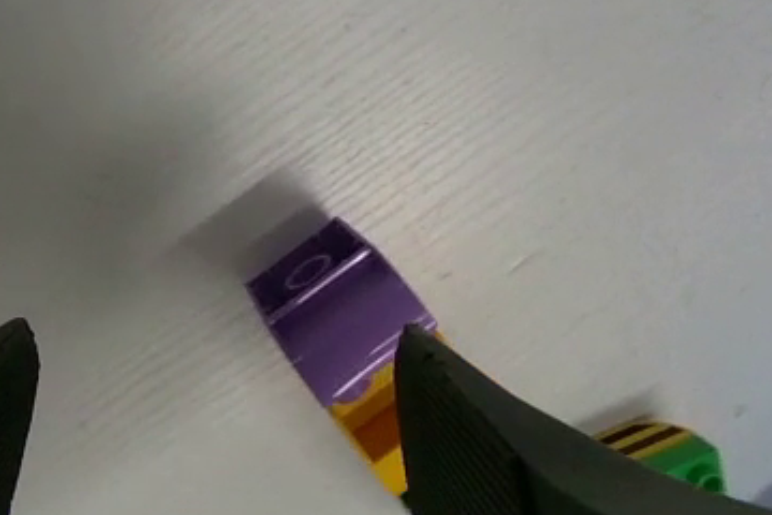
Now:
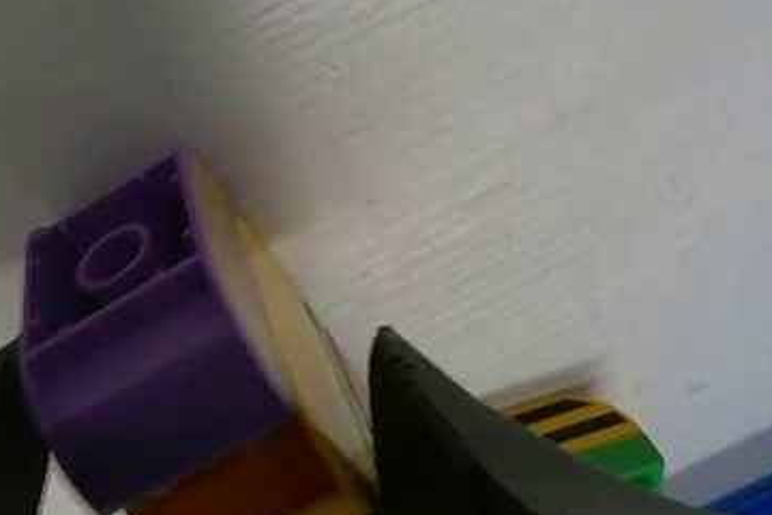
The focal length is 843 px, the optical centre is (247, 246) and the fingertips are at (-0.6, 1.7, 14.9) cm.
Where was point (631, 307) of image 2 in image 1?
[661, 342]
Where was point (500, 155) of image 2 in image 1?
[527, 233]
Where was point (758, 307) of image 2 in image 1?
[763, 332]
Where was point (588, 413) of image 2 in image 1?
[651, 430]
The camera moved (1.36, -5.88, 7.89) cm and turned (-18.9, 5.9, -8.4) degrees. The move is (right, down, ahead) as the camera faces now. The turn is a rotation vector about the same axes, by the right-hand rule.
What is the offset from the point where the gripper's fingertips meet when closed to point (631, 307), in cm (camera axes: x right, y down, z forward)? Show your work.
Match in image 1: (661, 342)
Lens distortion: small
Without the rotation = (661, 342) rotated by (18.9, -5.9, 8.4) degrees = (562, 115)
Disparity in y = 115 - 307 = -192 px
Pixels from centre = 115 - 246 = -131 px
Depth = (focal length × move down - pixels from centre × move ahead) / disparity = (843 × (-5.88) - (-131) × 7.89) / (-192) = (-4956.84 - (-1033.59)) / (-192) = -3923.25 / (-192) = 20.4 cm
Right of the camera = (x - centre x) × depth / focal length = (631 - 247) × 20.4 / 843 = 9.3 cm
Down from the camera = (y - centre y) × depth / focal length = (307 - 246) × 20.4 / 843 = 1.5 cm
Offset = (right, down, depth) - fingertips = (9.3, 1.5, 20.4) - (-0.6, 1.7, 14.9) = (9.9, -0.2, 5.5) cm
Between the fingers? no
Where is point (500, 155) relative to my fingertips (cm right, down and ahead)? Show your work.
Match in image 1: (527, 233)
Lens distortion: small
Without the rotation = (527, 233) rotated by (18.9, -5.9, 8.4) degrees = (465, -15)
Disparity in y = -15 - 155 = -170 px
Pixels from centre = -15 - 246 = -261 px
Depth = (focal length × move down - pixels from centre × move ahead) / disparity = (843 × (-5.88) - (-261) × 7.89) / (-170) = (-4956.84 - (-2059.29)) / (-170) = -2897.55 / (-170) = 17.0 cm
Right of the camera = (x - centre x) × depth / focal length = (500 - 247) × 17.0 / 843 = 5.1 cm
Down from the camera = (y - centre y) × depth / focal length = (155 - 246) × 17.0 / 843 = -1.8 cm
Offset = (right, down, depth) - fingertips = (5.1, -1.8, 17.0) - (-0.6, 1.7, 14.9) = (5.7, -3.5, 2.1) cm
Between the fingers? no
